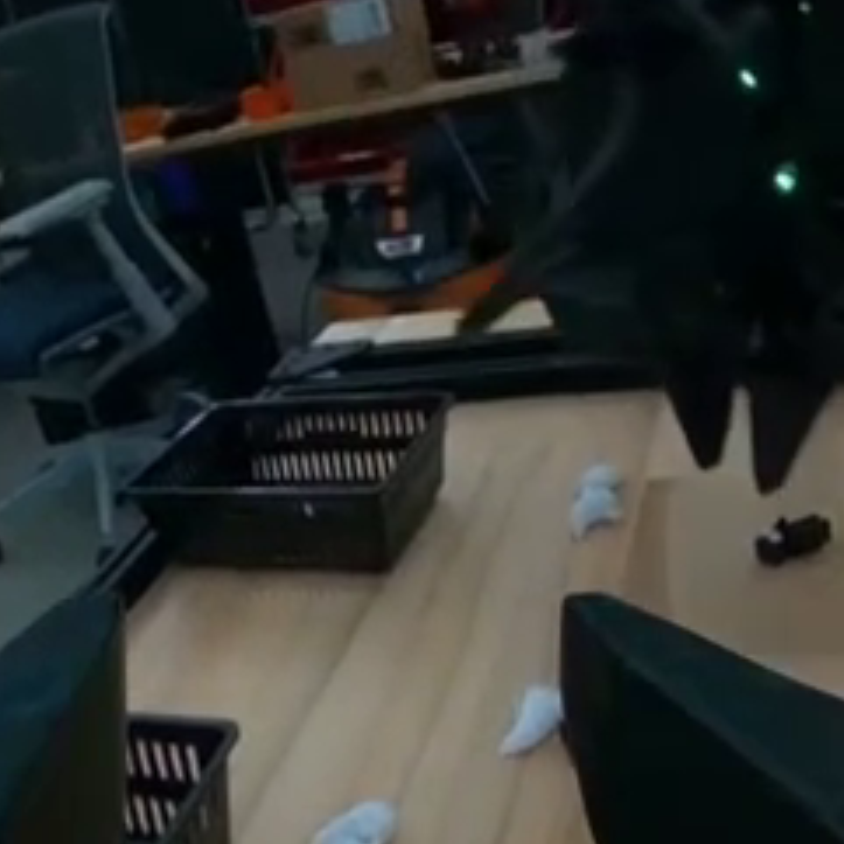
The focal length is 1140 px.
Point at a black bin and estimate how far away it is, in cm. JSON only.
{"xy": [306, 509], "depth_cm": 55.7}
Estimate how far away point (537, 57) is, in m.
2.613
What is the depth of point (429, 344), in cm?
78.5
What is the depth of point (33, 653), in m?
0.087
